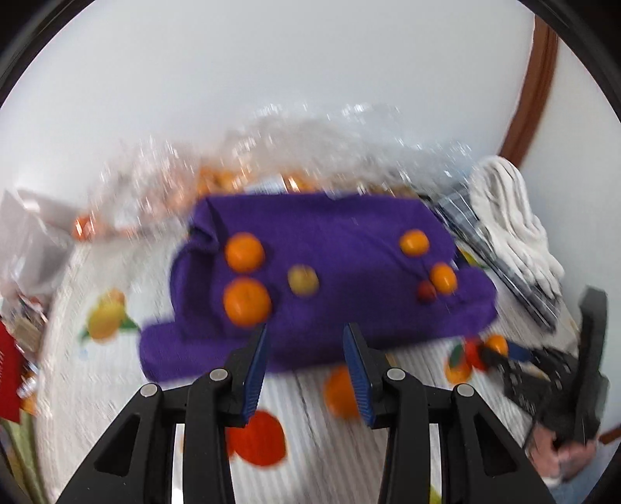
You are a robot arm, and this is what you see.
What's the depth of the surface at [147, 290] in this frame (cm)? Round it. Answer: About 22 cm.
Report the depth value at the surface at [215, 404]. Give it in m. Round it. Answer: About 0.06 m.
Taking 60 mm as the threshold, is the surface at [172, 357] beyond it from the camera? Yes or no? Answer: Yes.
